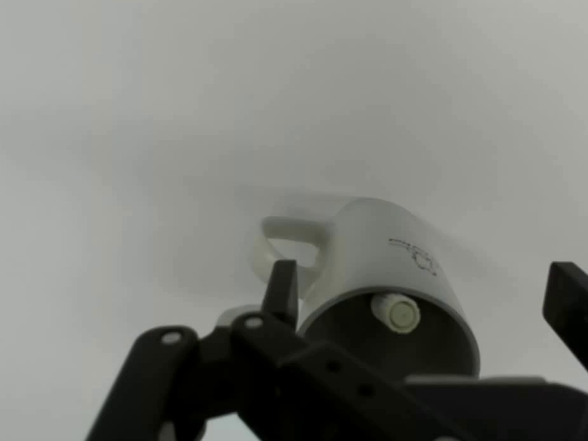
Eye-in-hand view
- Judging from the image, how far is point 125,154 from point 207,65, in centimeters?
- About 7.9 centimeters, straight-line.
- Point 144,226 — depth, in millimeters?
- Estimated at 325 millimeters.
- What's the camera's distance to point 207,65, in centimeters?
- Approximately 27.8 centimeters.
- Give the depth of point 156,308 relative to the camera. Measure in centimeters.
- Roughly 35.0 centimeters from the viewpoint.
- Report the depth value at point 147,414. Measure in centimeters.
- Approximately 8.7 centimeters.
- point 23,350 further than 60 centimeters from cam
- no
